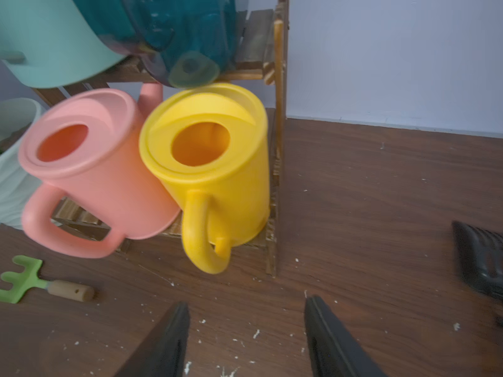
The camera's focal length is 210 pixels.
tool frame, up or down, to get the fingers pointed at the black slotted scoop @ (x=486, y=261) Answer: down
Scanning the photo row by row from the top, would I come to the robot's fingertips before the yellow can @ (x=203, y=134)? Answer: no
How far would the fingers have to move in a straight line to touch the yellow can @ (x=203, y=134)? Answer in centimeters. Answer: 11.8cm
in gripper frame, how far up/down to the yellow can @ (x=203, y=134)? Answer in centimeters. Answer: up: 5.1cm
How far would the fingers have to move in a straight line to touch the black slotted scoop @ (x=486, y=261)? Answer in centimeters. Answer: 38.3cm
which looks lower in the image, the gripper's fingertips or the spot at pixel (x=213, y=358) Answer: the spot at pixel (x=213, y=358)
